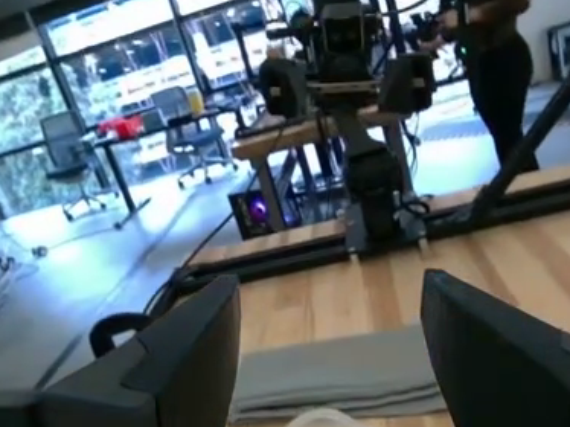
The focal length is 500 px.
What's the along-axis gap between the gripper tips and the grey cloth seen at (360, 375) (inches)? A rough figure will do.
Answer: 13 in from the fingertips.
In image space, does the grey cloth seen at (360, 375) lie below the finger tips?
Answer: Yes.
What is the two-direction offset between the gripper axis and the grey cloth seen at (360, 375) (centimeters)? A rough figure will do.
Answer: Shift 7 cm to the right and 28 cm down.
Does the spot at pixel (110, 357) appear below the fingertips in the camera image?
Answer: Yes.
